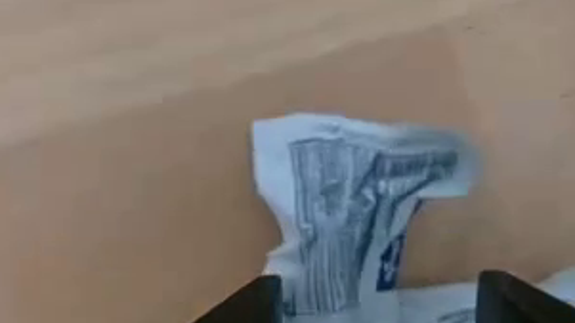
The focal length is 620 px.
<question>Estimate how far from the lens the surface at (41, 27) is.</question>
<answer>11.7 centimeters</answer>
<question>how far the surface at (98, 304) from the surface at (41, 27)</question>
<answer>5.2 centimeters</answer>
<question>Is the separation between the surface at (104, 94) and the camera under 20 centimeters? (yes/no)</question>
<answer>yes</answer>
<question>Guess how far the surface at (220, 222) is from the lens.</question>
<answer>11.8 centimeters</answer>
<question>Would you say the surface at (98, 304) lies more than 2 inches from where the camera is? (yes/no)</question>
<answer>yes</answer>
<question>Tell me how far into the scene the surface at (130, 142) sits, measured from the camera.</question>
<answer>11.8 centimeters</answer>
